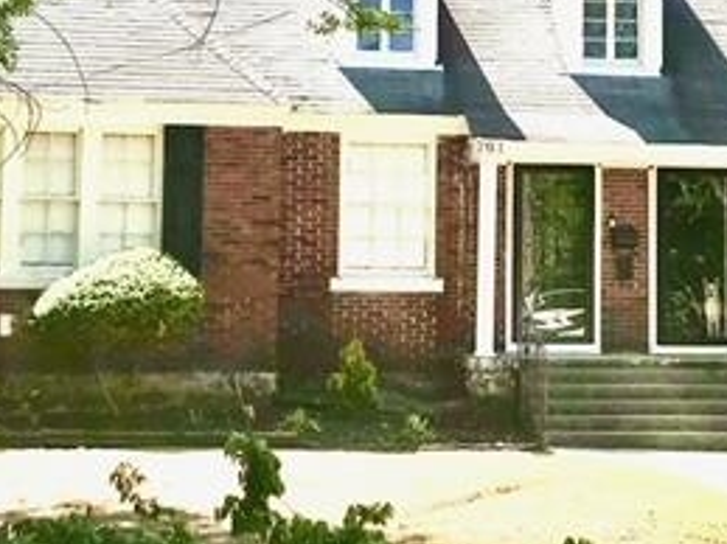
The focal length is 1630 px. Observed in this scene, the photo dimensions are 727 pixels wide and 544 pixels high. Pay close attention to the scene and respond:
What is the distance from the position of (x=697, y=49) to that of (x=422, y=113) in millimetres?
4333

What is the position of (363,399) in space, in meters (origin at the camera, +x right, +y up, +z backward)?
(0.01, -1.49, -19.30)

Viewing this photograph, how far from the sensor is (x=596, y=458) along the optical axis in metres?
16.6

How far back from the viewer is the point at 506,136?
65.1 feet

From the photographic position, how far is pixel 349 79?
20.6 meters

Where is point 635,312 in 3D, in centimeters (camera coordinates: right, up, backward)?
(346, -52, -2058)

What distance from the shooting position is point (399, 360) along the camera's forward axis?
20109mm

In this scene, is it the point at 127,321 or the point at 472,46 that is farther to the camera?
the point at 472,46

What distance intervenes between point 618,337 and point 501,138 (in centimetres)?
303

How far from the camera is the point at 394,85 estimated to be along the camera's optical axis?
2065 cm

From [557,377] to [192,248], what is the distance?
179 inches

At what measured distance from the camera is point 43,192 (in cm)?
1978

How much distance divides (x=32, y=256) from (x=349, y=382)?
13.3 feet

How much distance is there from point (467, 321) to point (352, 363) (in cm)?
168

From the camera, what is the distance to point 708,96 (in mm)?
21100

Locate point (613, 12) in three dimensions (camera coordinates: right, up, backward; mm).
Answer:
(3356, 3495, -21655)

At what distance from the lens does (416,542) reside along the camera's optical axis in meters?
11.6

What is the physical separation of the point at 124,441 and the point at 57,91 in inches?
175

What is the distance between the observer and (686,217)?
68.5ft
